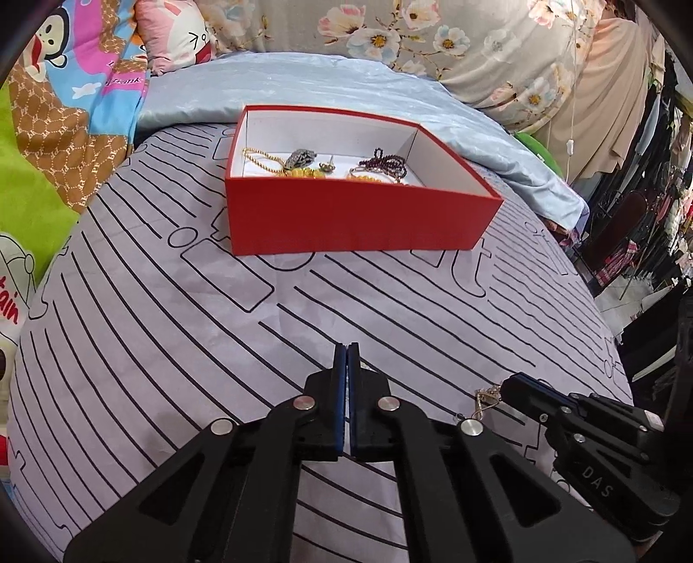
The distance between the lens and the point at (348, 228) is 7.5 inches.
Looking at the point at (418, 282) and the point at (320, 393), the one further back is the point at (418, 282).
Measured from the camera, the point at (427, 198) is 7.2 inches away.
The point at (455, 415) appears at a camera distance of 5.8 inches.
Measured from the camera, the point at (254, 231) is 6.7 inches away.
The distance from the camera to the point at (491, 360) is 7.0 inches.
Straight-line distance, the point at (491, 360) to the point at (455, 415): 2.3 inches.
